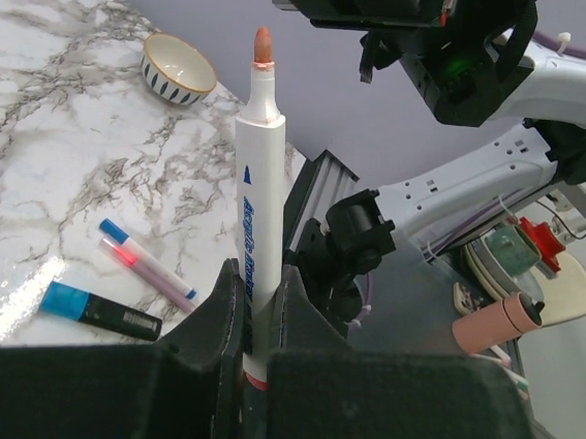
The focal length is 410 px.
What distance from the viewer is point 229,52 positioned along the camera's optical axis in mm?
732

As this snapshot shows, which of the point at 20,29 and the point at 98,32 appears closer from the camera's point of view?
the point at 20,29

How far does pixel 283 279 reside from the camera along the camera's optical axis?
4.79 inches

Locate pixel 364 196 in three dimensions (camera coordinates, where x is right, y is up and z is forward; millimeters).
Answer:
(87, 28, 496)

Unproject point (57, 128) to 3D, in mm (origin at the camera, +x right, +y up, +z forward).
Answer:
(-266, 102, 447)

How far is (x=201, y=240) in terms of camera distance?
492mm

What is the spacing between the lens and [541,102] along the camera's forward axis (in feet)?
1.100

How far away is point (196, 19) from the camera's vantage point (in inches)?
27.93

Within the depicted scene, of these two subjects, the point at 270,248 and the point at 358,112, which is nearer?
the point at 270,248

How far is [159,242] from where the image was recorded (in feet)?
1.482

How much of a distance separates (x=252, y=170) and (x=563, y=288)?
6.383 feet

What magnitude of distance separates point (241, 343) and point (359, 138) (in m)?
0.741

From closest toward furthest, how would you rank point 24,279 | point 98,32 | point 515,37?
point 515,37
point 24,279
point 98,32

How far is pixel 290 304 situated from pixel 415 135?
714mm

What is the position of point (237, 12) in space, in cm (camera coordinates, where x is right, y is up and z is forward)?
(-9.6, 35.5, 69.1)

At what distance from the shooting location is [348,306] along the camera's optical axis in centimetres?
58.6

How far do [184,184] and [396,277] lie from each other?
1.354ft

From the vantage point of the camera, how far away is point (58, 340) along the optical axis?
1.090 ft

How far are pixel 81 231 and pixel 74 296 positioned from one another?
0.262ft

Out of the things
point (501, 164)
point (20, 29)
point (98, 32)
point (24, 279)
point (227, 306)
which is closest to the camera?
point (227, 306)

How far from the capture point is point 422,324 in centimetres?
69.9

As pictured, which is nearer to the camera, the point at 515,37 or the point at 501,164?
the point at 515,37

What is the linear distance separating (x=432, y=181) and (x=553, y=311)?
60.55 inches
